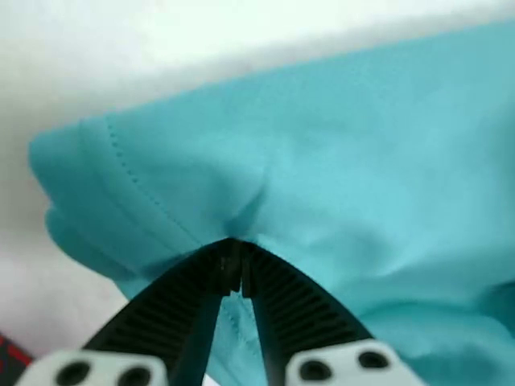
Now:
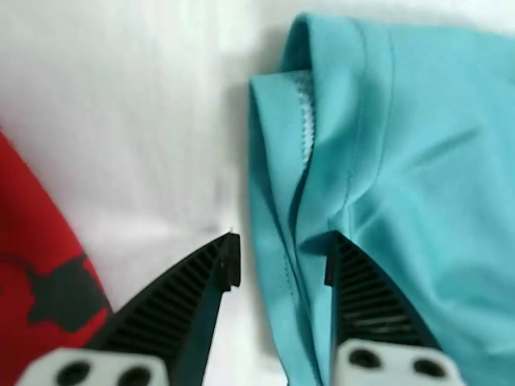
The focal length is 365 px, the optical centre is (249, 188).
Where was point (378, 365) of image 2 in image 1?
on the gripper
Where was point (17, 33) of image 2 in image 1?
out of view
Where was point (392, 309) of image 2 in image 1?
on the gripper
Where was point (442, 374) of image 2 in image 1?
on the gripper
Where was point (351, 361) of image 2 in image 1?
on the gripper
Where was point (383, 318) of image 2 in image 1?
on the gripper
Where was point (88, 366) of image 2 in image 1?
on the gripper
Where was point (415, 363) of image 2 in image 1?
on the gripper
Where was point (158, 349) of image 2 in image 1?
on the gripper
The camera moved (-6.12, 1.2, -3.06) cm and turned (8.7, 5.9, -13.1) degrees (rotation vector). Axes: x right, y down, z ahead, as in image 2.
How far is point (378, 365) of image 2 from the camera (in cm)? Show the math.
Same point in image 1: it moves with the camera, so can't triangulate
Estimated depth ≈ 7.3 cm
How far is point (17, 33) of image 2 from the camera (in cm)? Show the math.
Same point in image 1: out of view, so can't triangulate
Estimated depth ≈ 9.9 cm
